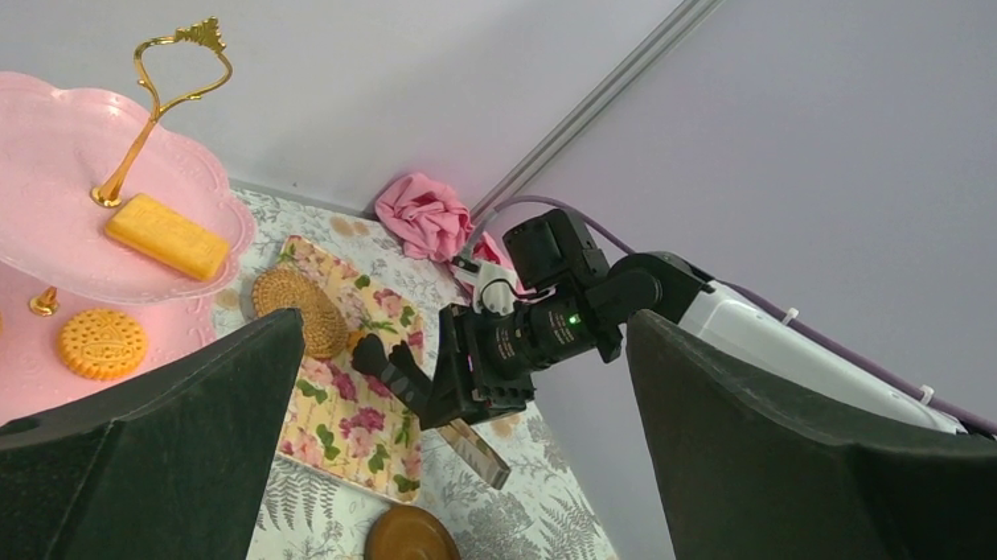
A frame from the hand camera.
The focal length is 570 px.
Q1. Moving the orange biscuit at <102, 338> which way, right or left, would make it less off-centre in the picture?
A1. Right.

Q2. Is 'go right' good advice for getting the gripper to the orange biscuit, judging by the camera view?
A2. No.

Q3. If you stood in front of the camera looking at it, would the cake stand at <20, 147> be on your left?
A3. No.

